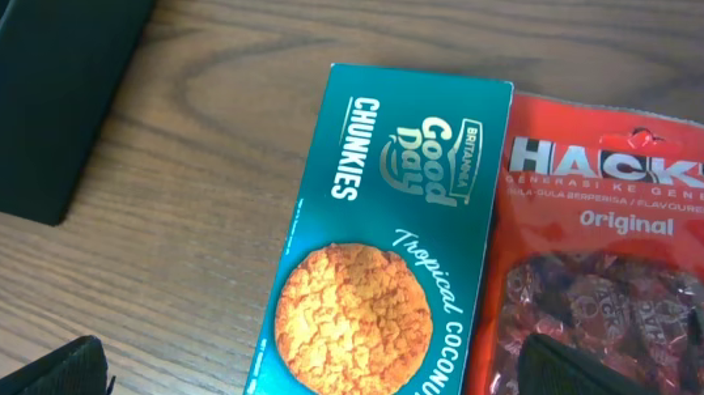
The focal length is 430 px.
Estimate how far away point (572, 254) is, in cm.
16.8
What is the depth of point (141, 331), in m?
0.230
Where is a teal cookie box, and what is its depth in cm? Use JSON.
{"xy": [398, 182], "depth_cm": 17.4}
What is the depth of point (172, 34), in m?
0.278
